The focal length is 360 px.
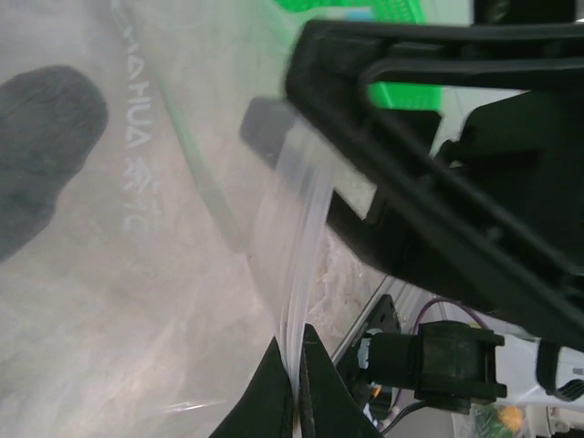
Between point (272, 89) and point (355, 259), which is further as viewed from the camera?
point (355, 259)

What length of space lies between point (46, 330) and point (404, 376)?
345 millimetres

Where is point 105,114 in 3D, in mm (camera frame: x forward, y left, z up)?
(236, 123, 71)

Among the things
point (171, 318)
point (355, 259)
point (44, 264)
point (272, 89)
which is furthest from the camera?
point (355, 259)

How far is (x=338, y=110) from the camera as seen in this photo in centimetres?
6.5

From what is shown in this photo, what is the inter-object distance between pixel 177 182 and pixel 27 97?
10.4 centimetres

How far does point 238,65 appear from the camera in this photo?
1.127 feet

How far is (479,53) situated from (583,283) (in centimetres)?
4.6

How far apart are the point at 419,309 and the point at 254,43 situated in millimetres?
491

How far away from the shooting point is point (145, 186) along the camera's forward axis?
25.2cm

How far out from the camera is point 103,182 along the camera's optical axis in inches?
9.02

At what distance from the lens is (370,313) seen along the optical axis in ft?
1.56

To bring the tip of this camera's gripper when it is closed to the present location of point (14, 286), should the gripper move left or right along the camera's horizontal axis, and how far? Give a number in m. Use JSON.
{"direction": "left", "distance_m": 0.147}

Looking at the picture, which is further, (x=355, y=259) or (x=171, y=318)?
(x=355, y=259)

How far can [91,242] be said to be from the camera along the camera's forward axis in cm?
21.9

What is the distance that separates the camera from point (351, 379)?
1.344ft

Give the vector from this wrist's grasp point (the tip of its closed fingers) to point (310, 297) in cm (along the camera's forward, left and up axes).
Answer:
(28.8, -2.0, -5.0)

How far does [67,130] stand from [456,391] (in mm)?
392

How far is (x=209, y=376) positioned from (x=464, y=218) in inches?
10.04

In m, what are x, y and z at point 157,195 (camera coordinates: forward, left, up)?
(0.258, 0.097, 0.018)

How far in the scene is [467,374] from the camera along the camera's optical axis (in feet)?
1.13

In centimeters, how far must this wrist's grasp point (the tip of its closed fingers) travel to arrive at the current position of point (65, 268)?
17.2

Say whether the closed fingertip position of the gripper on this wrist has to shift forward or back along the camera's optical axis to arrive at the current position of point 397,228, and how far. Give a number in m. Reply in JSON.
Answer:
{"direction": "forward", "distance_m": 0.041}

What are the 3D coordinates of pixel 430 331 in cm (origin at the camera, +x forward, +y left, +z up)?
(38.3, -15.0, -11.9)

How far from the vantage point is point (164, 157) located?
26.7 centimetres

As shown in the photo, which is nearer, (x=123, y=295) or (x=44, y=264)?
(x=44, y=264)

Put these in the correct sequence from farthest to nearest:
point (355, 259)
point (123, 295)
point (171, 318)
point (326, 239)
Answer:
point (355, 259) > point (326, 239) > point (171, 318) > point (123, 295)
